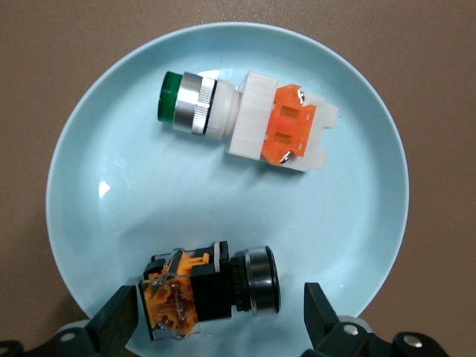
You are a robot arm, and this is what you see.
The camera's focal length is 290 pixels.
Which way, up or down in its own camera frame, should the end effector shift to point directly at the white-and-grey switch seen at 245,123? Needs to go up.
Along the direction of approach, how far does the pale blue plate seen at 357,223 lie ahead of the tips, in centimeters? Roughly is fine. Approximately 1 cm.
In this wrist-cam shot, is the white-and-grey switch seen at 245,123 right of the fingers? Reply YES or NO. YES
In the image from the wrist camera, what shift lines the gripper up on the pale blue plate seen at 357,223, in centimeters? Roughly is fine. Needs 8 cm right and 4 cm up to point at the pale blue plate seen at 357,223.
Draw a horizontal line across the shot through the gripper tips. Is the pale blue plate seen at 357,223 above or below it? In the shot, the pale blue plate seen at 357,223 is above the gripper tips.
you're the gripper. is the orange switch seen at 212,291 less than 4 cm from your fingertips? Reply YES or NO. YES
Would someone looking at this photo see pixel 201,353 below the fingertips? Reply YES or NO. YES.
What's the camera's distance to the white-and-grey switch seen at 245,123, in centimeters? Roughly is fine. 13 cm.
